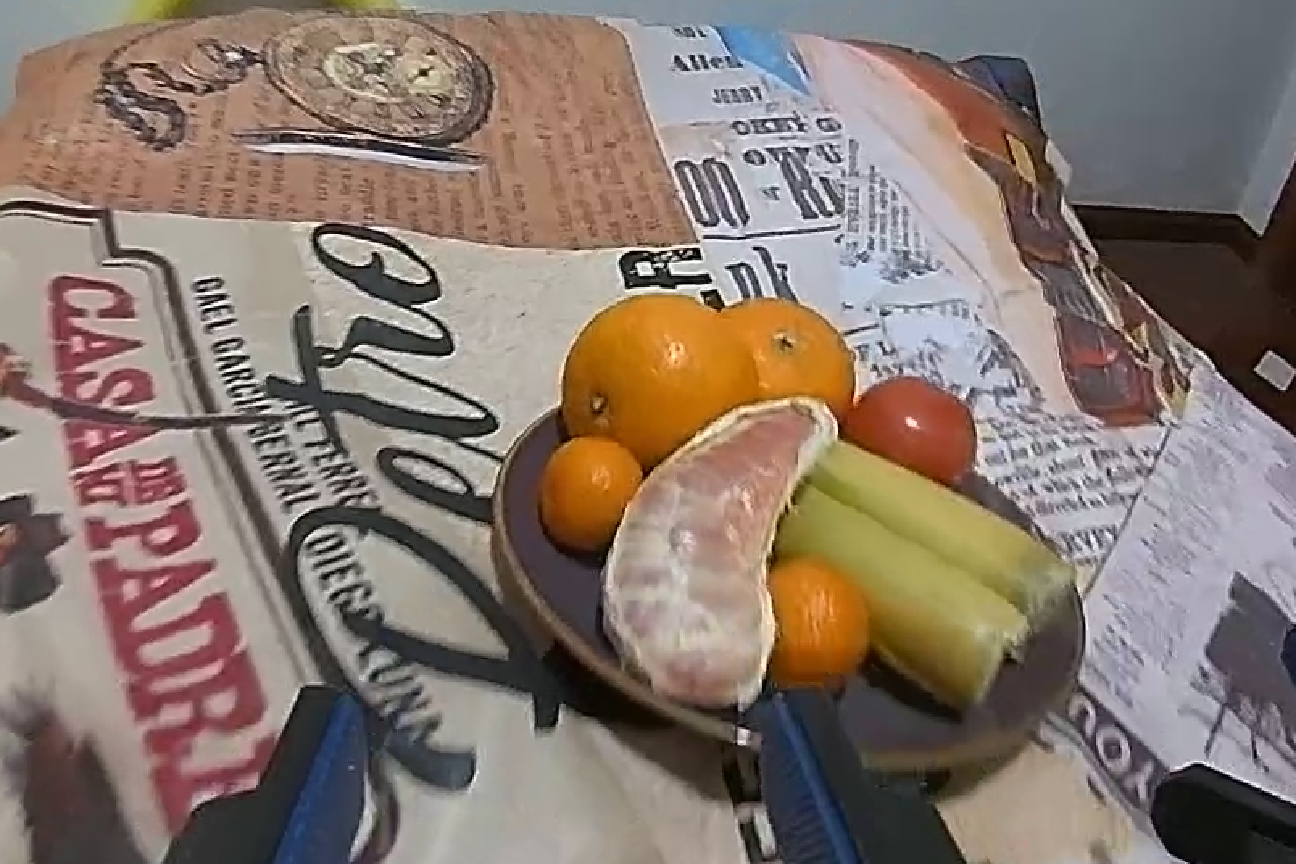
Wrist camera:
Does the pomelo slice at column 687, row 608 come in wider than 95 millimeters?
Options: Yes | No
No

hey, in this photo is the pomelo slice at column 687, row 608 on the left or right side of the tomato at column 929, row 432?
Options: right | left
left

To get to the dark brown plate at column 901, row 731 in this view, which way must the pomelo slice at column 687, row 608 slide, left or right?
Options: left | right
right

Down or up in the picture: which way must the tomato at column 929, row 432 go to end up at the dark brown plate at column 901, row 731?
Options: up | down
down

